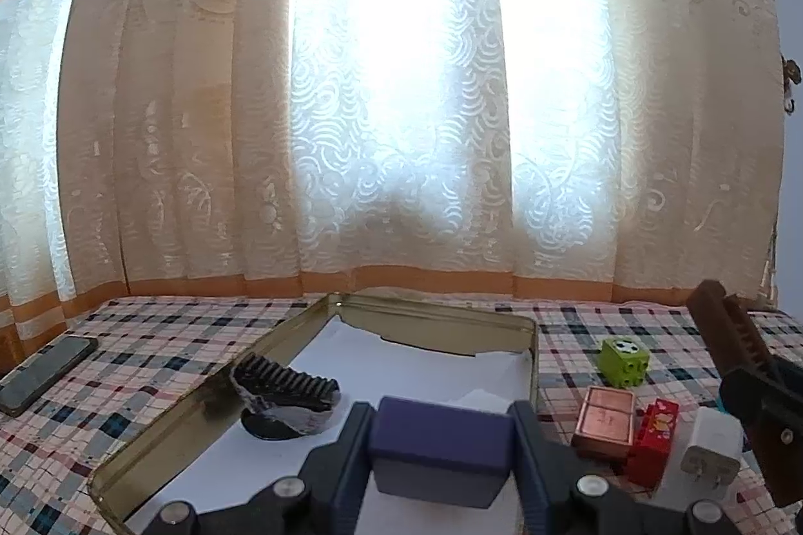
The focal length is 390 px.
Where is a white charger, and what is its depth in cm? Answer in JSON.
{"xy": [713, 449], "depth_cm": 17.2}
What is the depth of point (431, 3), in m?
0.355
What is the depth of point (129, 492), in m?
0.145
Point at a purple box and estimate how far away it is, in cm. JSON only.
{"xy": [440, 440], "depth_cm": 10.0}
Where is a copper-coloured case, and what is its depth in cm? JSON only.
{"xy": [605, 430], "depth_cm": 24.2}
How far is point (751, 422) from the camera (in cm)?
10.5
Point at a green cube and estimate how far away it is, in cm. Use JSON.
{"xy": [626, 362], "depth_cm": 31.3}
